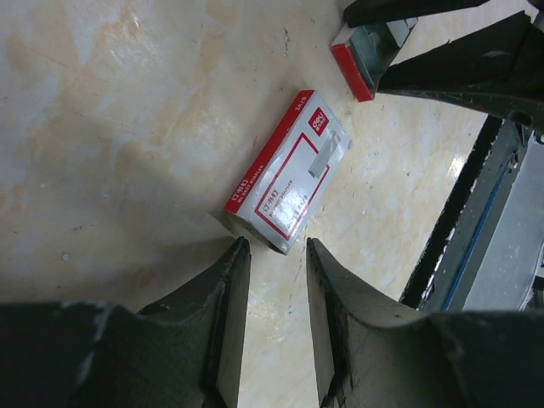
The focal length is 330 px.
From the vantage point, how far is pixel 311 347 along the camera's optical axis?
208 mm

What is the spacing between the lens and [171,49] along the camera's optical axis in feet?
0.373

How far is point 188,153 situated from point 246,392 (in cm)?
13.1

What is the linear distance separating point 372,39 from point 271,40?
2.50 inches

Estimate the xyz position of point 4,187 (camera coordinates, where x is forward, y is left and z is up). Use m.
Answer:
(0.090, 0.075, 0.005)

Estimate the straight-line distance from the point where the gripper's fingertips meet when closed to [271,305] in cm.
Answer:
4.3

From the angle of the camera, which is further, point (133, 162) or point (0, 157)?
point (133, 162)

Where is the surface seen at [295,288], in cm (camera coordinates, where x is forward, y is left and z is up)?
(18.6, -1.1, -4.7)

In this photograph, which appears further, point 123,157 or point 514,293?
point 514,293

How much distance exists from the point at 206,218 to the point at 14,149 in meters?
0.067

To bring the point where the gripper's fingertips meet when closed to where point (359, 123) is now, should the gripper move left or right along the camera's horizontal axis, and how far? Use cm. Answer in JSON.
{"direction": "right", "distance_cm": 4.8}

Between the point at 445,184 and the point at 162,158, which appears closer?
the point at 162,158

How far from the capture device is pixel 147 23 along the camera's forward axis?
107mm

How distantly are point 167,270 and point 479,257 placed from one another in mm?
402

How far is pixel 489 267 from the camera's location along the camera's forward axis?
446mm

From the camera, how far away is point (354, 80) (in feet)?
0.579

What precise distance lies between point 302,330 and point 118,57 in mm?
167

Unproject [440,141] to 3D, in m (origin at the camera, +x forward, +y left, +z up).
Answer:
(0.279, -0.139, 0.053)

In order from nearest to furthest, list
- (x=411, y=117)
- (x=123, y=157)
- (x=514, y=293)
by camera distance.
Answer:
(x=123, y=157) → (x=411, y=117) → (x=514, y=293)

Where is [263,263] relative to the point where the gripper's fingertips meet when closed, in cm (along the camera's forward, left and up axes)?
(1.5, 0.7, -1.0)

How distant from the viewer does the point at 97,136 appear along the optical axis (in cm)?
10.4

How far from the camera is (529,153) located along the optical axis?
0.478 m

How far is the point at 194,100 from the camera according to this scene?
12.3 cm

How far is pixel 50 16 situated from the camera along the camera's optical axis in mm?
90

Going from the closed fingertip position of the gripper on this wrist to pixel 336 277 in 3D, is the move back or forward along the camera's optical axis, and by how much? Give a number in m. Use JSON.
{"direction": "back", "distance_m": 0.052}

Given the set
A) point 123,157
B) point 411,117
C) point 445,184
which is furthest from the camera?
point 445,184
